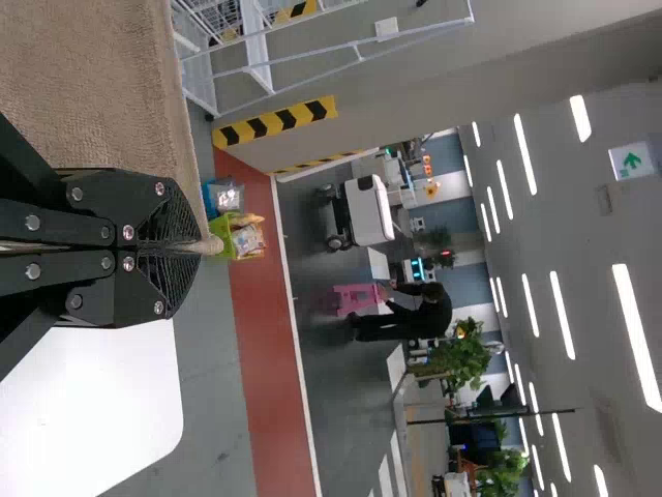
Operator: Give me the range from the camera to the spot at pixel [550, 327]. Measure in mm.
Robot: 6699mm or so.
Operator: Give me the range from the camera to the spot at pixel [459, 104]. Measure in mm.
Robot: 2497mm or so.
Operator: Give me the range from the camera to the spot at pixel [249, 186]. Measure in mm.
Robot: 2893mm or so.
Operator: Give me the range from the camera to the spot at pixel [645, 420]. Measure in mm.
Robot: 3747mm or so.
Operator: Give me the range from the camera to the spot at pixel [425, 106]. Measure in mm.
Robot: 2451mm or so.
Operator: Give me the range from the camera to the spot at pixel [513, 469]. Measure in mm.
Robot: 10825mm or so.
